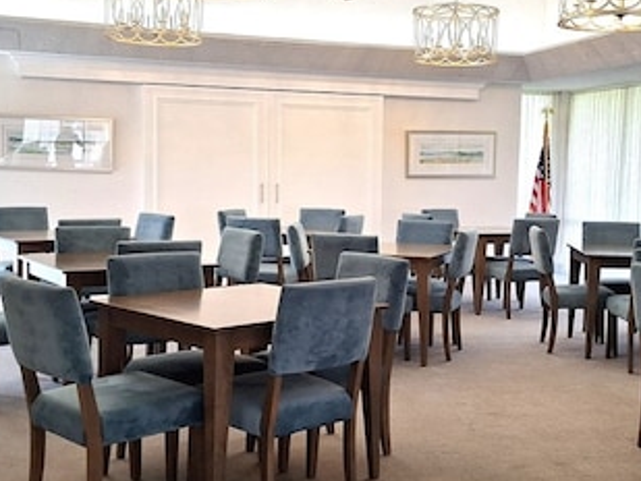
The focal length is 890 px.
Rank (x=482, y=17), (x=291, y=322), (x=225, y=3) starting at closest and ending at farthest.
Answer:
(x=291, y=322) < (x=482, y=17) < (x=225, y=3)

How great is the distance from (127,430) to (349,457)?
35.5 inches

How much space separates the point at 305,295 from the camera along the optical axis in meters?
3.32

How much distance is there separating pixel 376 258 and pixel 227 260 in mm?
1747

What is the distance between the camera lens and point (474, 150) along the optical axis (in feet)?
35.6

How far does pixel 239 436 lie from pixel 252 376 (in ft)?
2.79

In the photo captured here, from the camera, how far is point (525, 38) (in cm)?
1010

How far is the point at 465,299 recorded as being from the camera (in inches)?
362

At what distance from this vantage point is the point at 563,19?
5.21 meters

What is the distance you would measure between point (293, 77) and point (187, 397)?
6.93 metres

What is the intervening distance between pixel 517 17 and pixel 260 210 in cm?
365

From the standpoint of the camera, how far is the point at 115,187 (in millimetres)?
9621

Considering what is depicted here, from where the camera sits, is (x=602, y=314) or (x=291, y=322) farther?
(x=602, y=314)

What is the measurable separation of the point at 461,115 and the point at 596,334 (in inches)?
177

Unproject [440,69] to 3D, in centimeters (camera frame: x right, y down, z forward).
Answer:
(137, -194, 1007)

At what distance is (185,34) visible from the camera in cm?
725

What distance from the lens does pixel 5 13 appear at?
28.8 feet

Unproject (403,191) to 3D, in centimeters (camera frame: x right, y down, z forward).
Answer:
(100, -59, 1072)

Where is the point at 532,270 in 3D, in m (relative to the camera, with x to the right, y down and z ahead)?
(1.89, 0.27, 7.85)

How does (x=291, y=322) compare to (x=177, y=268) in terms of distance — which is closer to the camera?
(x=291, y=322)

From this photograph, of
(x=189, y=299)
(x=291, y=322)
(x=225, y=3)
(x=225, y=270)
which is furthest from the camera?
(x=225, y=3)

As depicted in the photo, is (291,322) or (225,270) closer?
(291,322)

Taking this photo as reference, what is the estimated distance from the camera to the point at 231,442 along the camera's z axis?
173 inches
